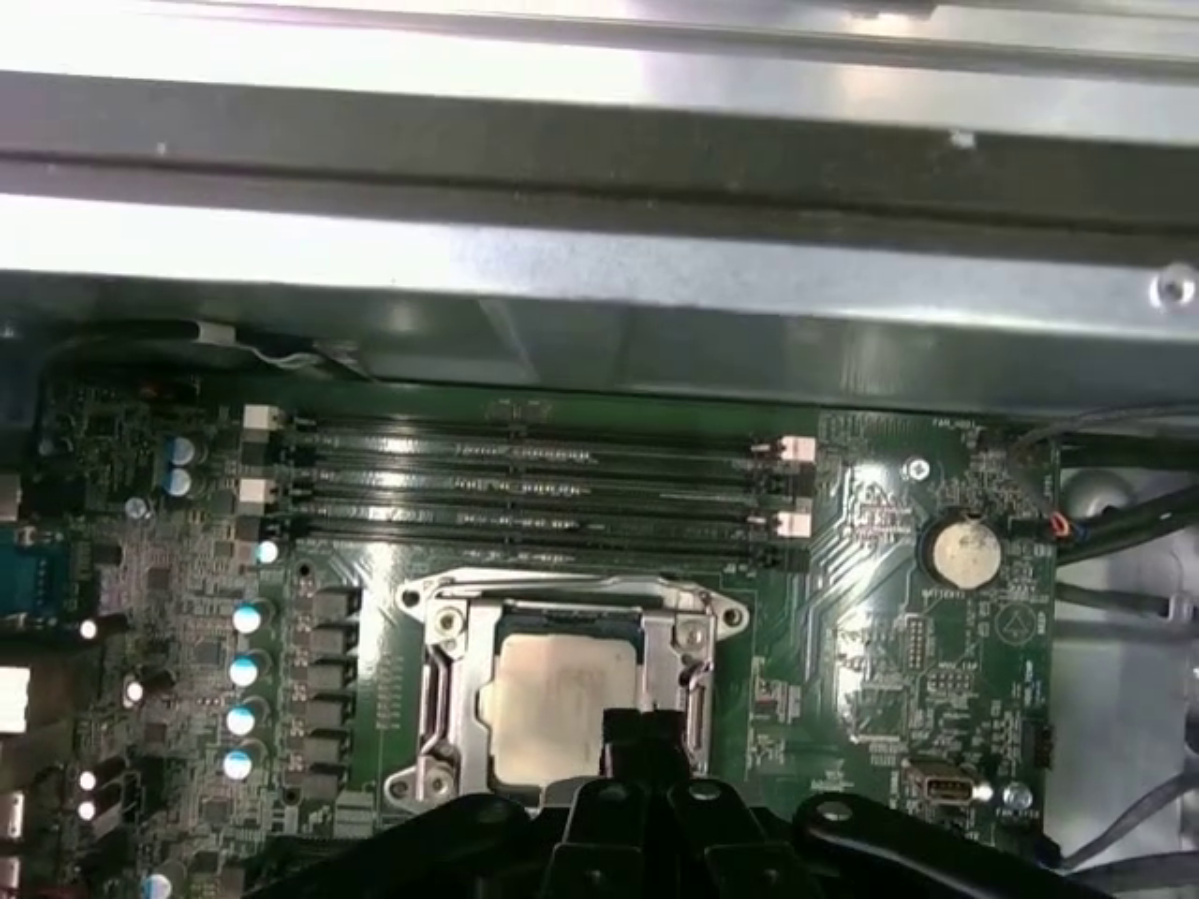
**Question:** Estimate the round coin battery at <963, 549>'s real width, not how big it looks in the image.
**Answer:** About 2.3 centimetres.

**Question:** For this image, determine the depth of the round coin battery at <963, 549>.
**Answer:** Its depth is about 21.3 centimetres.

